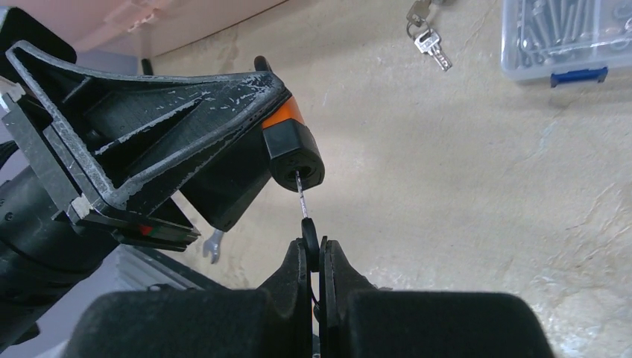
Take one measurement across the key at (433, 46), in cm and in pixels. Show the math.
Actual span ≈ 4.1 cm
Endpoints: (420, 33), (452, 65)
Span in the image = √((452 - 420)² + (65 - 33)²) = 45 px
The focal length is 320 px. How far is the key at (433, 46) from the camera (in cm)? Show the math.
Distance from the camera = focal length × actual span / span in the image = 320 × 4.1 / 45 = 29.2 cm
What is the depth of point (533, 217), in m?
0.236
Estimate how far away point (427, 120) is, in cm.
28.2
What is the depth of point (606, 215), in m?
0.211
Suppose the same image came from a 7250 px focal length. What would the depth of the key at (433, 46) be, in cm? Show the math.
Distance from the camera = focal length × actual span / span in the image = 7250 × 4.1 / 45 = 660.6 cm
